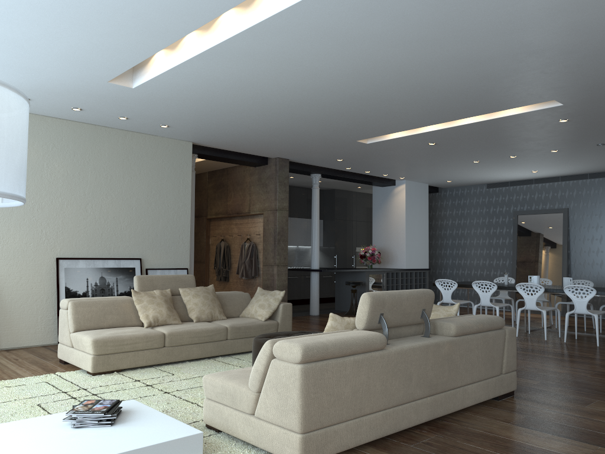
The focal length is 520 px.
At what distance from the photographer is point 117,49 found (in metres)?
4.64

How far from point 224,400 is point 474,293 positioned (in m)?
10.5

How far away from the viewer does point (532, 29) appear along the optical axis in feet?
13.6

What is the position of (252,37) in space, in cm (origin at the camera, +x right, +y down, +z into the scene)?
(-41, -157, 435)

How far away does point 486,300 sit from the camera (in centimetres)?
841

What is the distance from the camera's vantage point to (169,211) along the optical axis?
8.05 meters

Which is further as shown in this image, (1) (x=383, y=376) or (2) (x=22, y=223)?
(2) (x=22, y=223)

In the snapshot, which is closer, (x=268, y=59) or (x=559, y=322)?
(x=268, y=59)

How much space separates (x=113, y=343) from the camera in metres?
5.14

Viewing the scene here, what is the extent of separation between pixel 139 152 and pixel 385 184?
628cm

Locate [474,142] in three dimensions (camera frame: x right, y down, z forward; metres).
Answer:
(2.68, -1.32, 8.16)

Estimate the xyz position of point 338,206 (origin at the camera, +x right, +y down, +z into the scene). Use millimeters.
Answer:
(949, -541, 13910)

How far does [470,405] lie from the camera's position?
4.02 m

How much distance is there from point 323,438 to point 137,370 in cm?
297

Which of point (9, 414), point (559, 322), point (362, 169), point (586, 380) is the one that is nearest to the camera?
point (9, 414)

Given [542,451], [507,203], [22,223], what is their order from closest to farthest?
[542,451] < [22,223] < [507,203]

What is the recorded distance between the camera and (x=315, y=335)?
3.33 metres

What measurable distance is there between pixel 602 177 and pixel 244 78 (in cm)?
881

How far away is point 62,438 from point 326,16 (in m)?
3.31

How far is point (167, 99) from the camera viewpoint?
6.11m

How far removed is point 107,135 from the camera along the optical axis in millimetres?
7437

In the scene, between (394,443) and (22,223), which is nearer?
(394,443)

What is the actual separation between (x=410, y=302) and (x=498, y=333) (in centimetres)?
105
